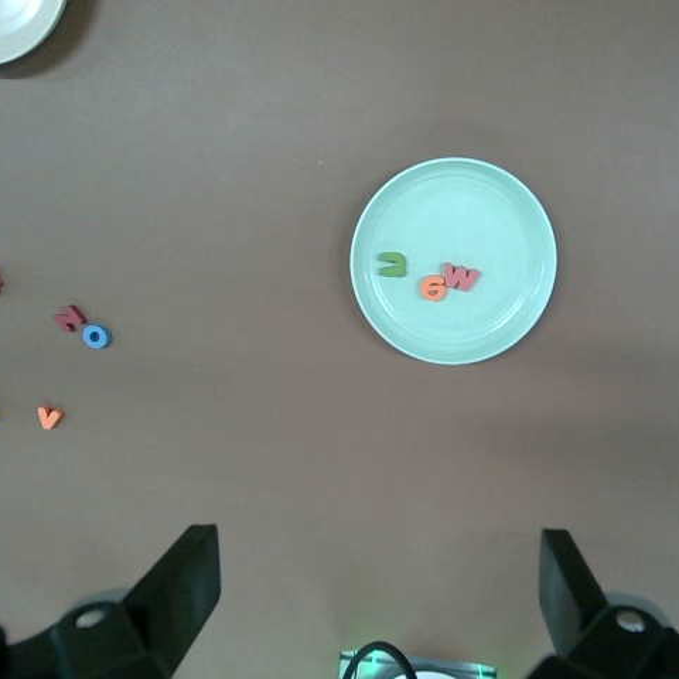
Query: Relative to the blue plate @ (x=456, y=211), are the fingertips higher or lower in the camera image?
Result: lower
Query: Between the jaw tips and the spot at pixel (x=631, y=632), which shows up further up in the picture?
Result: the jaw tips
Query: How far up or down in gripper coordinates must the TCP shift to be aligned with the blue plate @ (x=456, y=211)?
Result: up by 5.6 inches
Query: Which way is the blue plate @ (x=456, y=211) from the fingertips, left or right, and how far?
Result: right by 1.9 inches
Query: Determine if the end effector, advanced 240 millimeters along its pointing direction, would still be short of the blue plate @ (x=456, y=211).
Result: yep
